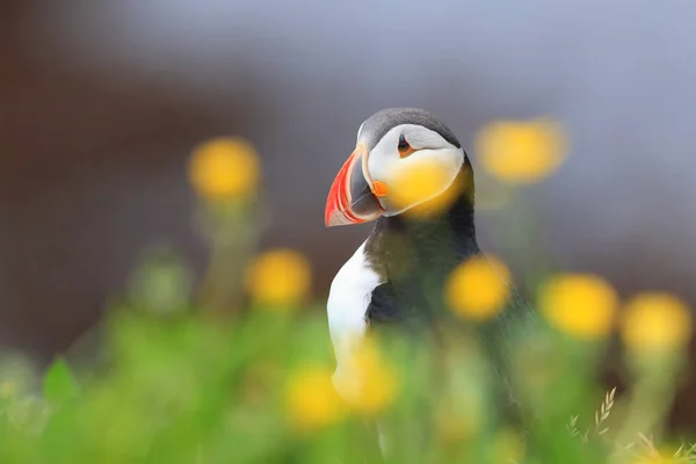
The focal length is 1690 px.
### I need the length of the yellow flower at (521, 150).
3.7 centimetres

